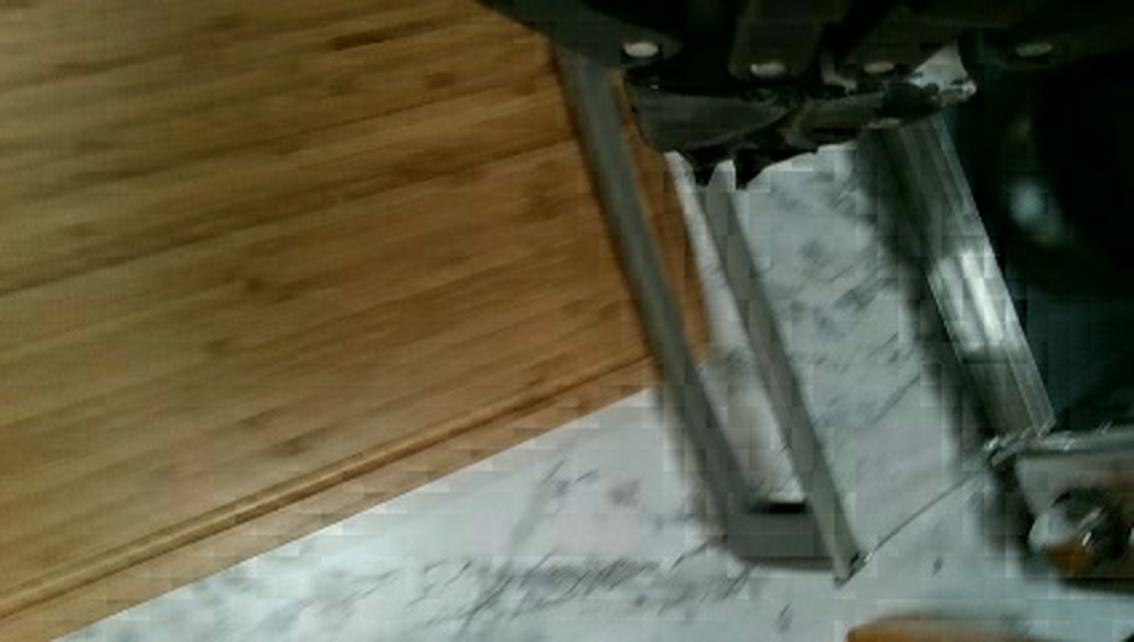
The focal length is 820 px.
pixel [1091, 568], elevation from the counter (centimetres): 7.7
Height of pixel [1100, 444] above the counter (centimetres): 8.5
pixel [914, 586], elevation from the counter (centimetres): 0.0
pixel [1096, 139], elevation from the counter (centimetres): 8.9
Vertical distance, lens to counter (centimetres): 40.4
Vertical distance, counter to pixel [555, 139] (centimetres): 1.6
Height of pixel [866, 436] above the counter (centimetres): 0.0
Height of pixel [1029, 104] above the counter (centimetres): 9.5
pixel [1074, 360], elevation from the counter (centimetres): 3.9
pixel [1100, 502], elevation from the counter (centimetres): 8.0
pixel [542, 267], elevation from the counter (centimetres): 1.6
